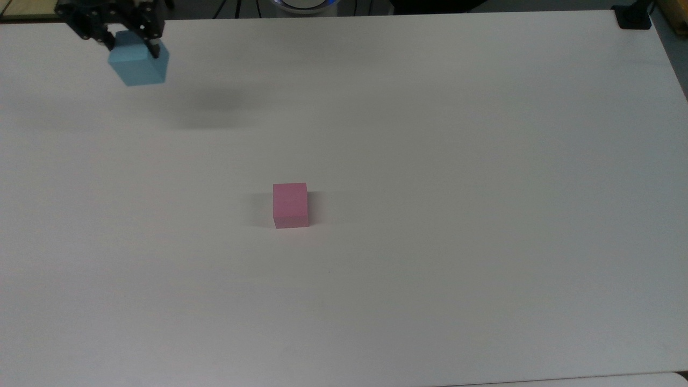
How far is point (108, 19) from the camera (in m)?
0.658
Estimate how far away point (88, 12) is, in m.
0.637
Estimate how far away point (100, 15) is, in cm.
65.2
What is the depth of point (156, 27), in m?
0.667
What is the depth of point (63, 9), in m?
0.646
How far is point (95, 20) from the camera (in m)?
0.653
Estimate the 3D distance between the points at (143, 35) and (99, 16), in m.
0.059
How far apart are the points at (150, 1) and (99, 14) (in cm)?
7.5
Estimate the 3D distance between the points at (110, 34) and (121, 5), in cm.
9.2
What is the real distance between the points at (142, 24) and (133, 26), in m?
0.032
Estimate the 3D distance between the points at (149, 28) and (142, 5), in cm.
4.7
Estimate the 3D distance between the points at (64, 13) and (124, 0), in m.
0.094
